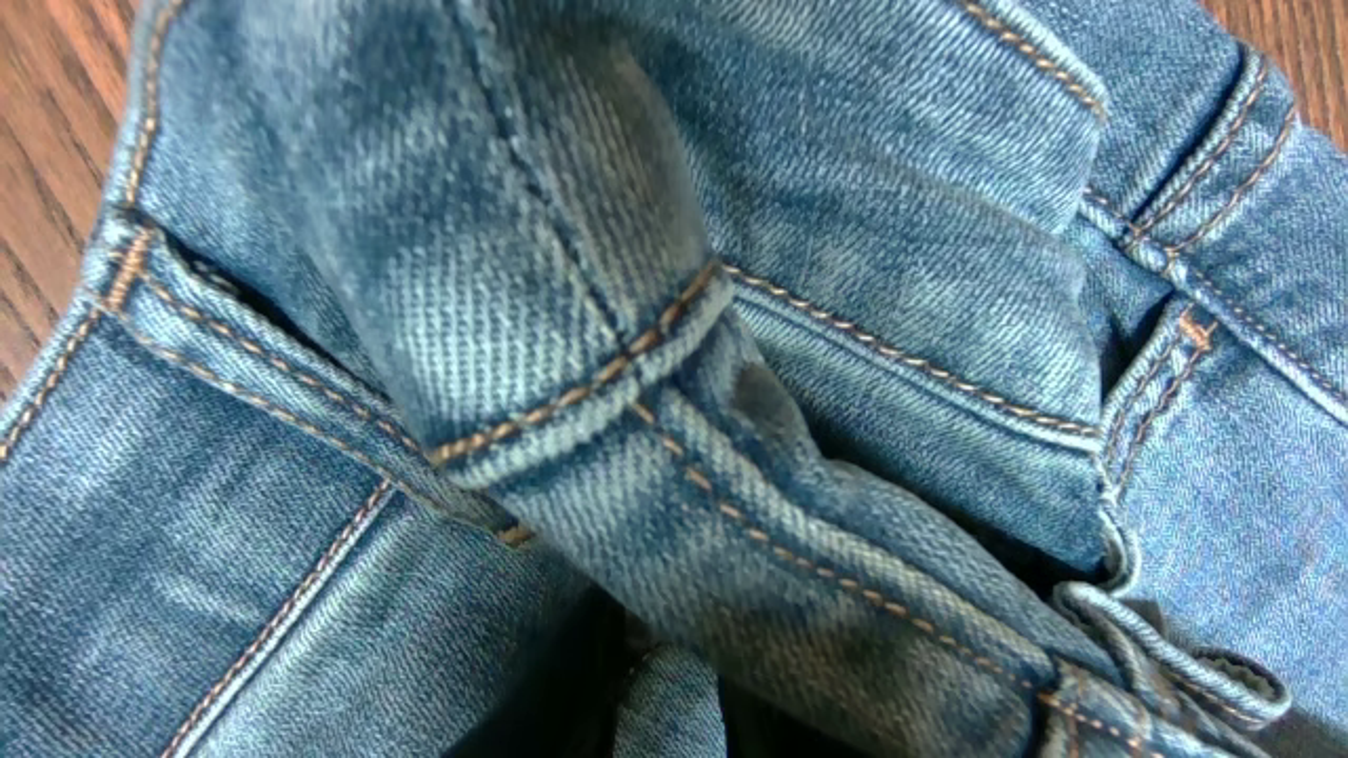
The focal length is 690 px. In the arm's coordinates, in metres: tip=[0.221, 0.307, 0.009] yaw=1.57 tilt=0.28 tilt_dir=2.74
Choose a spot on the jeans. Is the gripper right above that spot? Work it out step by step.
Jeans: at (788, 316)
Going straight down, the gripper lands at: (669, 622)
Offset right in the picture ≈ 0.018 m
Offset up in the picture ≈ 0.042 m
Picture right, in the arm's axes = (cos(yaw), sin(yaw)) = (cos(1.57), sin(1.57)) = (0.001, 1.000)
Picture up, in the arm's axes = (-sin(yaw), cos(yaw)) = (-1.000, 0.001)
Move = offset right · picture right + offset up · picture up = 0.018 · (0.001, 1.000) + 0.042 · (-1.000, 0.001) = (-0.042, 0.018) m
New position = tip + move = (0.221, 0.307) + (-0.042, 0.018) = (0.179, 0.325) m
Length of the move = √((-0.042)² + 0.018²) = 0.046 m
Lined up (within 0.02 m)? 0.046 ≥ 0.02, so no
